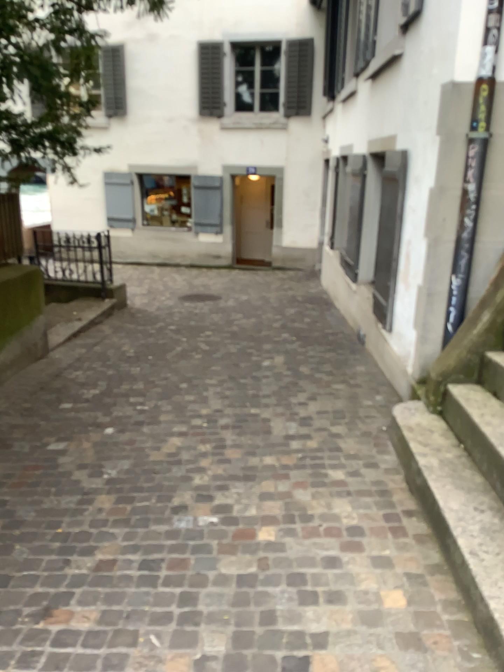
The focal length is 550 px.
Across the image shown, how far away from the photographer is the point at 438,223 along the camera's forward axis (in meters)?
3.62

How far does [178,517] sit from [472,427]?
1.55 meters

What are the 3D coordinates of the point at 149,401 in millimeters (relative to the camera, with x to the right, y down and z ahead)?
(-787, 567, 4301)

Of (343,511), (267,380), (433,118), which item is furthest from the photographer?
(267,380)

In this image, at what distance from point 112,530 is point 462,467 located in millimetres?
1702

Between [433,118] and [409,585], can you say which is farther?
[433,118]

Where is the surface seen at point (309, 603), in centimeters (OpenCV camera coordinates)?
(22, 104, 210)

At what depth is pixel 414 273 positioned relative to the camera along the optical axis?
4.00 metres

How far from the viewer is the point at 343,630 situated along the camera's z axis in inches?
77.1

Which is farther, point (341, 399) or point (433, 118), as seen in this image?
point (341, 399)

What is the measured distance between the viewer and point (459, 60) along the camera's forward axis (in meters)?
3.21

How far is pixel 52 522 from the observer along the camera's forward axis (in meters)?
2.67

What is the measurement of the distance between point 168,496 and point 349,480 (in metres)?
0.97

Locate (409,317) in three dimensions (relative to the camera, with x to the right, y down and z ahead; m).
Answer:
(1.15, -0.08, 4.02)

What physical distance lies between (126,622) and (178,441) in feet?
5.23

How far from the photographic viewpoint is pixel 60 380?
4855 mm

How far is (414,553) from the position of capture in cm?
237

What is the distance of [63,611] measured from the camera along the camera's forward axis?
2082 mm

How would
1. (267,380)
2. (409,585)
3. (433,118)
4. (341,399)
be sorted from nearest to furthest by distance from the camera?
(409,585) → (433,118) → (341,399) → (267,380)

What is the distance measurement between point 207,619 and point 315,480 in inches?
44.5

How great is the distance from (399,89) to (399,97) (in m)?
0.07

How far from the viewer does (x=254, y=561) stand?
7.72 ft
